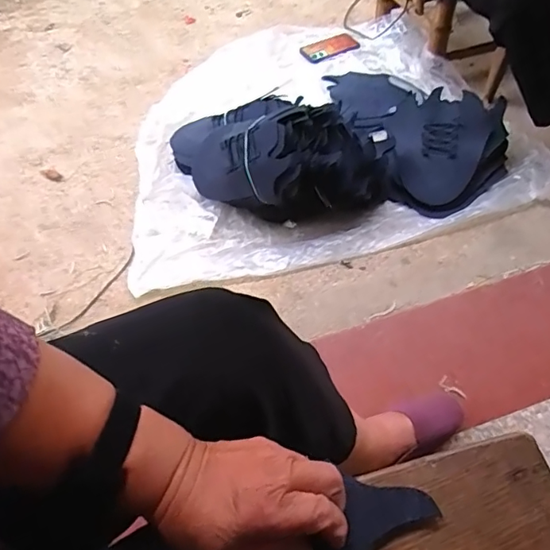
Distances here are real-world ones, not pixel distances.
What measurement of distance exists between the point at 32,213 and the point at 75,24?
0.669 m

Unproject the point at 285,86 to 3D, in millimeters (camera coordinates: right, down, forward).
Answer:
(27, -473, 1301)

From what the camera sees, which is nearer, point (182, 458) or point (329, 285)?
point (182, 458)

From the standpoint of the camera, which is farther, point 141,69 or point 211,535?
point 141,69

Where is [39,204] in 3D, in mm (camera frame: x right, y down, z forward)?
(-489, -146, 1077)

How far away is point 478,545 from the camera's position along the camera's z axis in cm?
35.6

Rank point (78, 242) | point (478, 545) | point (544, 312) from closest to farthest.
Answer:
point (478, 545) < point (544, 312) < point (78, 242)

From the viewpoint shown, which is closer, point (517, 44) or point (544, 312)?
point (544, 312)

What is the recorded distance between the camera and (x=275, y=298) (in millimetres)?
928

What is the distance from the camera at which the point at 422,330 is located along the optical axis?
0.880 m

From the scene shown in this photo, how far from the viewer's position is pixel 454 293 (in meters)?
0.931

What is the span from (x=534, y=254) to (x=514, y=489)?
28.09 inches

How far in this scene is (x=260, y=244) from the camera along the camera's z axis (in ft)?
3.262

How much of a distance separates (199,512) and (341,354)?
0.543m

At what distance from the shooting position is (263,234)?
39.90 inches

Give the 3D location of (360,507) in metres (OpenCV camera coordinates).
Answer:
(0.059, 0.162, 0.361)

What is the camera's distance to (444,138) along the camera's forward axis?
104.4 centimetres

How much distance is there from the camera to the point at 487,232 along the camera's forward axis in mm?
1016

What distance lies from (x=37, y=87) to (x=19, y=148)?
21.0cm

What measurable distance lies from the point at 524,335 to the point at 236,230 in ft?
1.813

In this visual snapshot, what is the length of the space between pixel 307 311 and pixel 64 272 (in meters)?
0.461

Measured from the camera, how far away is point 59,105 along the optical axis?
124.3cm

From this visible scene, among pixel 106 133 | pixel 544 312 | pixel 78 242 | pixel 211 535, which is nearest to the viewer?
pixel 211 535
